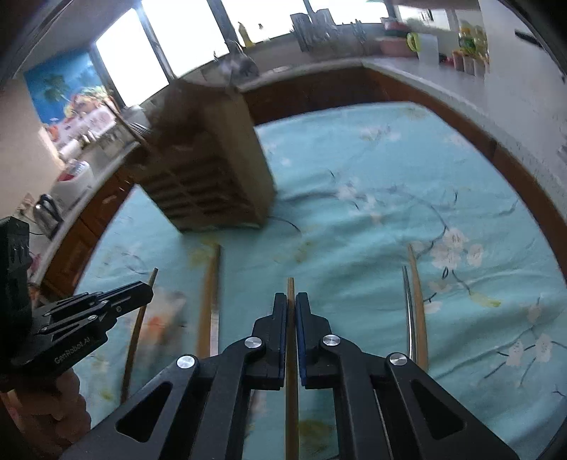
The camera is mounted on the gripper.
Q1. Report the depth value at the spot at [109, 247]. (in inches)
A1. Approx. 13.6 inches.

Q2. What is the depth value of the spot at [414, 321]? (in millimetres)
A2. Approx. 129 millimetres.

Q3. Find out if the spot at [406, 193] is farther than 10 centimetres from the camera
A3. Yes.

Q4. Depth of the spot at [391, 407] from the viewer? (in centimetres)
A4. Approx. 4.9 centimetres.

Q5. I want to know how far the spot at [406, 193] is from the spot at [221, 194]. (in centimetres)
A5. Approx. 19.4 centimetres.

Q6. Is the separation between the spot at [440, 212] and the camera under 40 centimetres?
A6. Yes.

